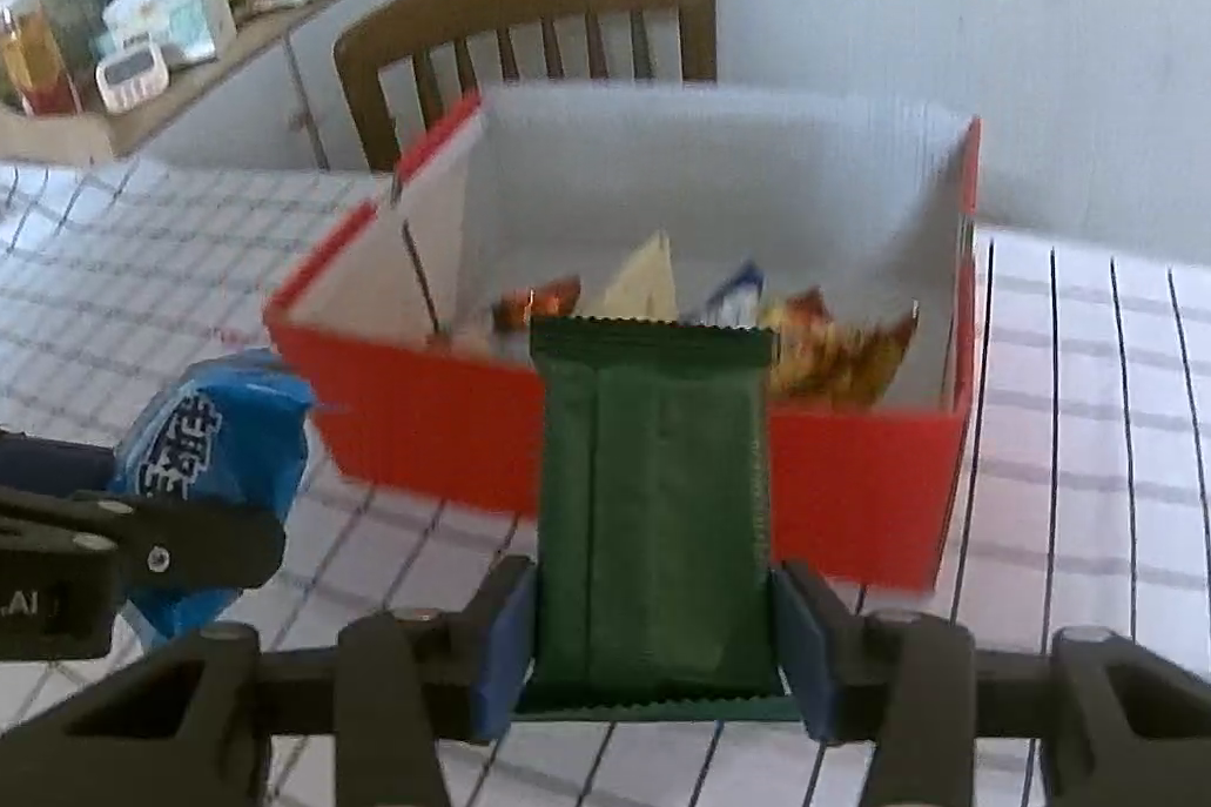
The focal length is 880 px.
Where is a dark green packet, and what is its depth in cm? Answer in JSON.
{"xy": [653, 472], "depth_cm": 15.6}
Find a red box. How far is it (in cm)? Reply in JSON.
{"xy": [855, 196], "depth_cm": 45.2}
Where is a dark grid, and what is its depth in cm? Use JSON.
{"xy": [33, 297], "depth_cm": 58.8}
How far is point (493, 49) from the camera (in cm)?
101.2
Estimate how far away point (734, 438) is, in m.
0.161
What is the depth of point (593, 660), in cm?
13.7
